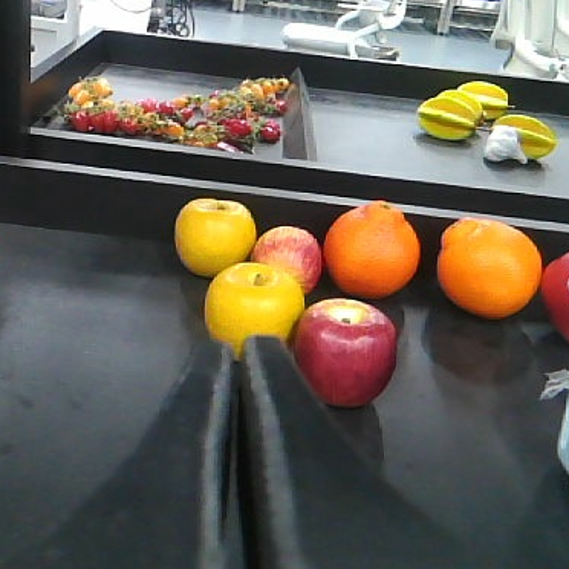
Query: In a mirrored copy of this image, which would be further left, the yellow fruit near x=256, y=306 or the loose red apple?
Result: the loose red apple
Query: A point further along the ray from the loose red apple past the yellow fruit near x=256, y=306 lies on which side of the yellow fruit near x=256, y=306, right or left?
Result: left
